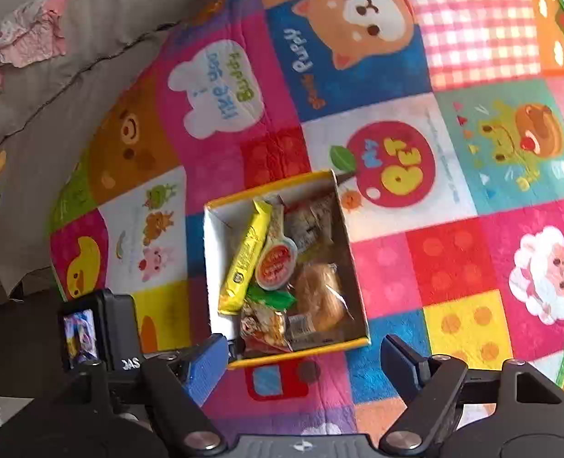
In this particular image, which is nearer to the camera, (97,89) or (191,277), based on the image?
(191,277)

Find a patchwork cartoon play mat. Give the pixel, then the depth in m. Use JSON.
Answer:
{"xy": [459, 271], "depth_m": 0.362}

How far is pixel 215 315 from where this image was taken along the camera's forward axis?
0.360 metres

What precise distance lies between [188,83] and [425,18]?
1.109 feet

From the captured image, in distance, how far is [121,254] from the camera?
0.541 m

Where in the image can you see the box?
[356, 271]

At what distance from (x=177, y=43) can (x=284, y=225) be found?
0.343 m

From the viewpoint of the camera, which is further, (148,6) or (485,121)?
(148,6)

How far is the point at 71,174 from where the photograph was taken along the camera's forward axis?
1.916 feet

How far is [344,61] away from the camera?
0.414 meters

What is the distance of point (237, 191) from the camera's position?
1.605ft

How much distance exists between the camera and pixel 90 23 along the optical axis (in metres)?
0.818

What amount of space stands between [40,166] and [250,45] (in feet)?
2.723

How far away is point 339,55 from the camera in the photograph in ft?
1.342

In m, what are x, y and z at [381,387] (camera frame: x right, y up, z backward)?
(0.111, -0.177, -0.345)

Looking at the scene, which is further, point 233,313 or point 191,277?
point 191,277

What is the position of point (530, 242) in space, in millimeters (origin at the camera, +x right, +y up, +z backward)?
(305, -10, -343)

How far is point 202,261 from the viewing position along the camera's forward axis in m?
0.467

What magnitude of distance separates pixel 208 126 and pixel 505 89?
0.448 m
